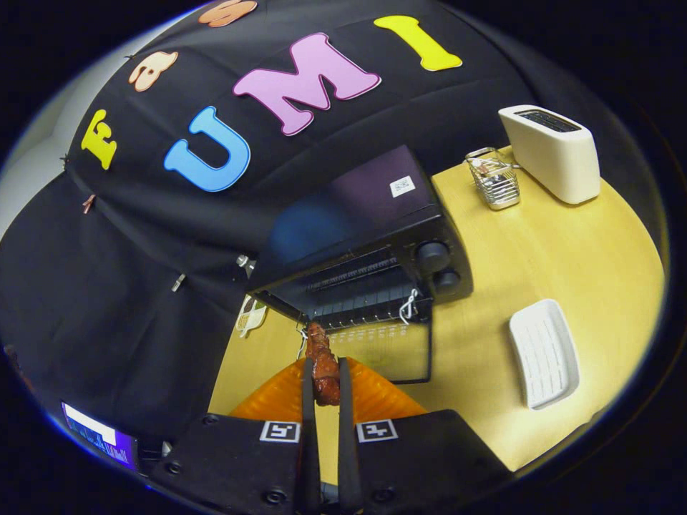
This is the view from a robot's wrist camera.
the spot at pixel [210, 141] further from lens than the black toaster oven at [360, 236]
yes
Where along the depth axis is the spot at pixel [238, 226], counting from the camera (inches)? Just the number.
32
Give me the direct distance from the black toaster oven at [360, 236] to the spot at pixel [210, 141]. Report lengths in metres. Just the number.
0.68
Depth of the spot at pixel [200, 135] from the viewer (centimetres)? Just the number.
55
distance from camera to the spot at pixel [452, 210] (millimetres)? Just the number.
459
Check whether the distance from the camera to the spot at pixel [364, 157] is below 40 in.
yes
